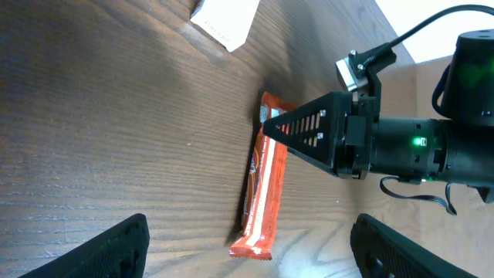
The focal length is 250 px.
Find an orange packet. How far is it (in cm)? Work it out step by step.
Location: (251, 247)
Edges: (249, 258), (276, 97)
Span in the image = sqrt((276 - 249)**2 + (258 - 97)**2) = 163 px
Physical span ~ 18.0 cm
Distance from the camera = focal length * physical span / span in the image = 250 * 18.0 / 163 = 27.6 cm
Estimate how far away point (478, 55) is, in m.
0.170
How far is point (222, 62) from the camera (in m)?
0.261
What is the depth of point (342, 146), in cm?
21.1
